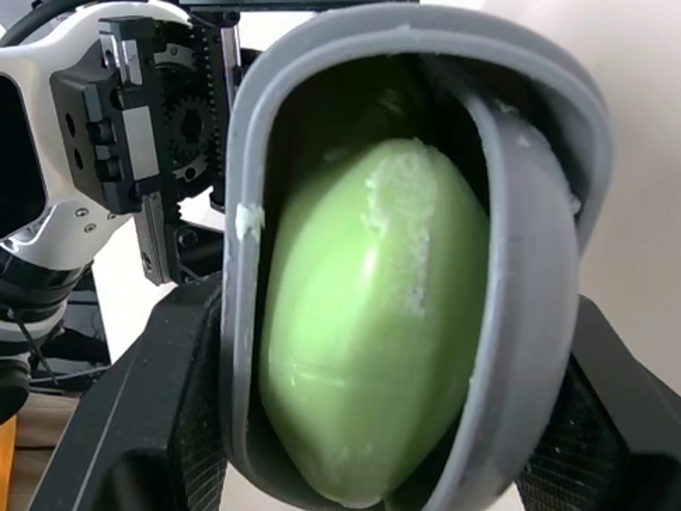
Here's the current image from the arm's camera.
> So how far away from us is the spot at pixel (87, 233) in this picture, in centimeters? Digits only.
25.0
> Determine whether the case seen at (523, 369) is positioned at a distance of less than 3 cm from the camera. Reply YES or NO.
NO.
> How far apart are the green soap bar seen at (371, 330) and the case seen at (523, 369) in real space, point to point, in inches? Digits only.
0.6
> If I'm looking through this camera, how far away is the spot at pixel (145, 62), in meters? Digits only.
0.134
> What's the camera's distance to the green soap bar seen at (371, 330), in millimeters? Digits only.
56
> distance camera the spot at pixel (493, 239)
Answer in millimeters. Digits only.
56
